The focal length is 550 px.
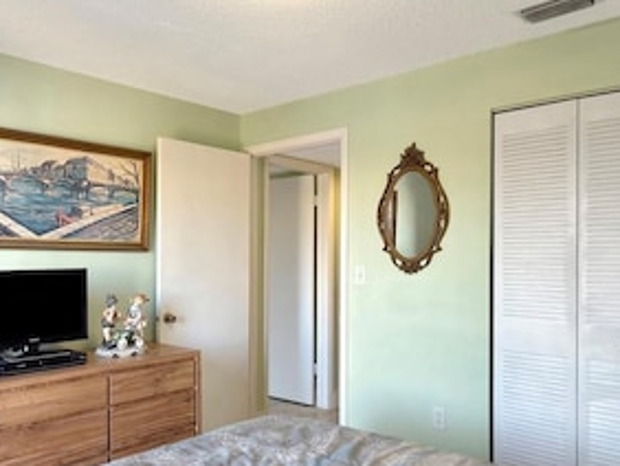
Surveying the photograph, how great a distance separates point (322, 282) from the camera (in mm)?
5004

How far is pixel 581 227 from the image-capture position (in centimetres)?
289

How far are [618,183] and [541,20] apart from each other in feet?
2.73

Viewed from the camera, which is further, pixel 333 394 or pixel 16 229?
pixel 333 394

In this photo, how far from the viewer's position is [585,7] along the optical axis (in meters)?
2.70

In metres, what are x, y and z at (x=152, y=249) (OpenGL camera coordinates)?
(-1.07, -0.12, -3.50)

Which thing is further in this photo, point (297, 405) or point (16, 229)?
point (297, 405)

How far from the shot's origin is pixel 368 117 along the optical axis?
3612 mm

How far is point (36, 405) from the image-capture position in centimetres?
232

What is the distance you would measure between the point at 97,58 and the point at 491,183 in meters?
2.24

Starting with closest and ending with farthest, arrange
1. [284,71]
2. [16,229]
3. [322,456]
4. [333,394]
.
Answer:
[322,456], [16,229], [284,71], [333,394]

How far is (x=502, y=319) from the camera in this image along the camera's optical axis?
3.07 metres

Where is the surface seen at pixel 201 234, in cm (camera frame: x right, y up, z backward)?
(-79, -2, -372)

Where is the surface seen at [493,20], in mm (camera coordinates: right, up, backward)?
(809, 974, -2800)

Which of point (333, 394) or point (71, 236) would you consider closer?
point (71, 236)

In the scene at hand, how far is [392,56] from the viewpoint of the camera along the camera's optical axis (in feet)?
10.5

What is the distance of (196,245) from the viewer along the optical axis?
368 cm

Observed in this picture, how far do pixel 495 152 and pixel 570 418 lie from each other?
1385 mm

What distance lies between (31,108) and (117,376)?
1.56m

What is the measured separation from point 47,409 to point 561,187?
2.71 m

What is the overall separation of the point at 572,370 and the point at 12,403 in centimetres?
266

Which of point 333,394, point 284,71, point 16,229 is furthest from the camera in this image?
point 333,394

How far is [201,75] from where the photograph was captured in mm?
3330
